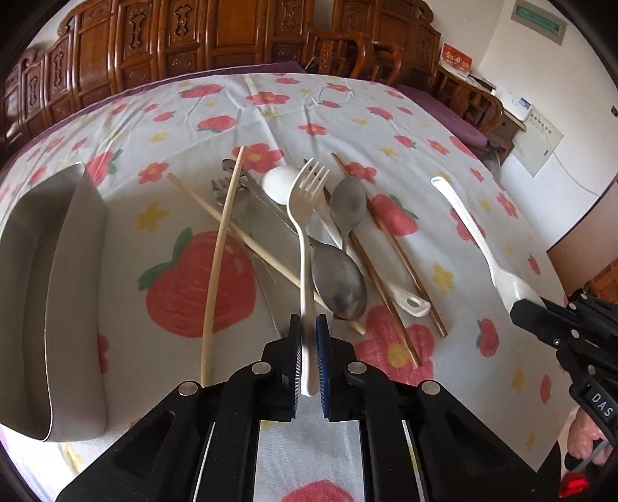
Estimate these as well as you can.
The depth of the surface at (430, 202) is 9in.
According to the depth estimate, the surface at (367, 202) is 8in from the camera.
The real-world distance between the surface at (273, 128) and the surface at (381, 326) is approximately 10in.
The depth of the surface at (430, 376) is 5in.
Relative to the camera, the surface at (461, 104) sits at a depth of 34in.
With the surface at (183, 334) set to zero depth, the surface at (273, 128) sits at 5in.
